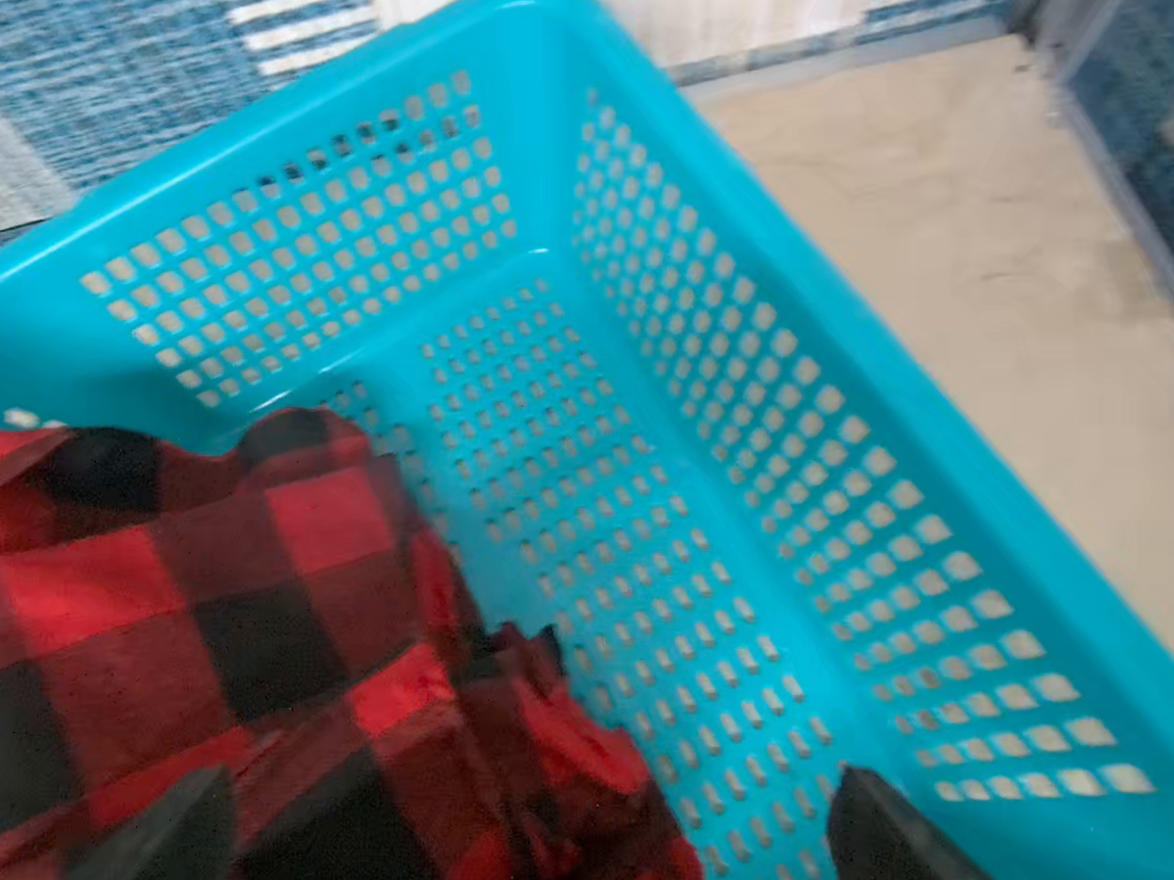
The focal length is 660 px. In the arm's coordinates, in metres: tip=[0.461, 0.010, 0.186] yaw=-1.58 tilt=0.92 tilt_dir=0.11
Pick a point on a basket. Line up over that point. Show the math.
Basket: pixel (466, 243)
Spot straight below the gripper: (592, 794)
Gap right in the image ≈ -0.047 m
Gap up in the image ≈ 0.216 m
Image right, in the arm's axes = (cos(yaw), sin(yaw)) = (cos(-1.58), sin(-1.58)) = (-0.009, -1.000)
Image up, in the arm's axes = (-sin(yaw), cos(yaw)) = (1.000, -0.009)
Move = gap right * image right + gap up * image up = -0.047 * (-0.009, -1.000) + 0.216 * (1.000, -0.009) = (0.216, 0.045) m
Target = tip + move = (0.461, 0.010) + (0.216, 0.045) = (0.677, 0.055) m
Distance to move = sqrt(0.216^2 + 0.045^2) = 0.221 m
Lined up before moving (within 0.02 m)? 0.221 >= 0.02, so no
